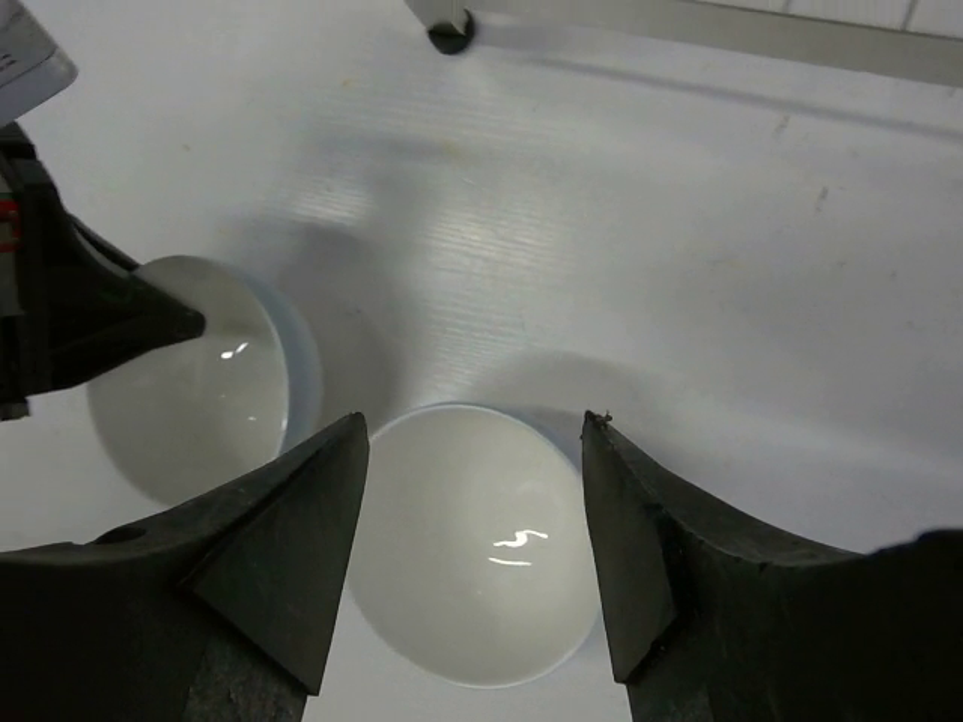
Prompt: Along the approach direction, how far must the gripper still advance to reach the white bowl at [473, 570] (meters)? Digits only.
Response: 0.027

